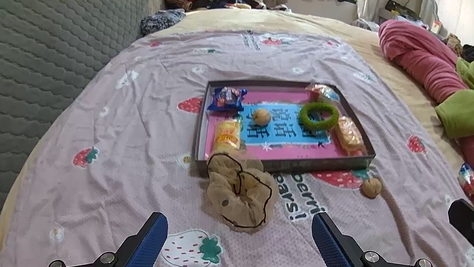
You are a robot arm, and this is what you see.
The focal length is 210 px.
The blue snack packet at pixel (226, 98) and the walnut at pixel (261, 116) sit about 3 inches from each other.
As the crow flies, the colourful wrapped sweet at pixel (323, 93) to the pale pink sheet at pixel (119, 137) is 17 inches.
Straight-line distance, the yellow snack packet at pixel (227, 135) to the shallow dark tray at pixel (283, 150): 4 inches.
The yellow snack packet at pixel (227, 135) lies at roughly 13 inches from the camera.
